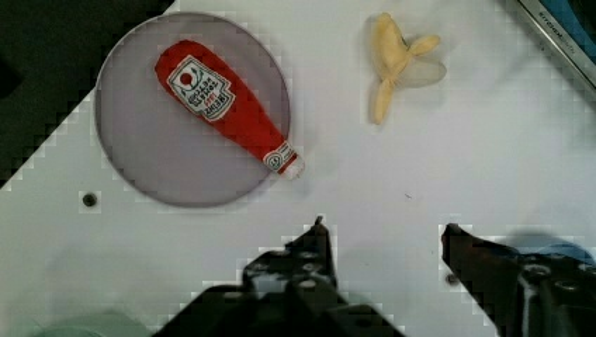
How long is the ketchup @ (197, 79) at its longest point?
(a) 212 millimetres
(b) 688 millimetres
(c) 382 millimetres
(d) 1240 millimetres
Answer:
(a) 212 millimetres
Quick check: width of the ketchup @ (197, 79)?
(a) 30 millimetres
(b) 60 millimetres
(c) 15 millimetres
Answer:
(b) 60 millimetres
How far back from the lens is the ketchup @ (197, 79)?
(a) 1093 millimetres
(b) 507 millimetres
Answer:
(b) 507 millimetres
